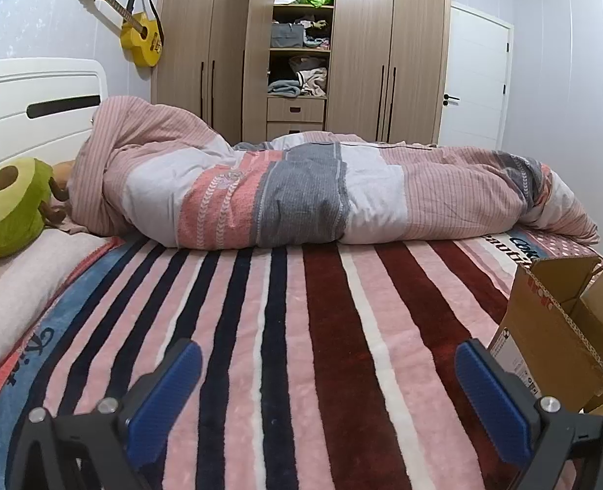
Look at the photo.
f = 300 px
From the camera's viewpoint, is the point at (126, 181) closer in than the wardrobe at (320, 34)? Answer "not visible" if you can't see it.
yes

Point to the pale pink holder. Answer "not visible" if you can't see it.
not visible

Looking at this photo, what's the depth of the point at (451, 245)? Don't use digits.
twenty-six inches

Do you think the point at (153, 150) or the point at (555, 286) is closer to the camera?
the point at (555, 286)

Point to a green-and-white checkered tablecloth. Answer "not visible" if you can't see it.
not visible

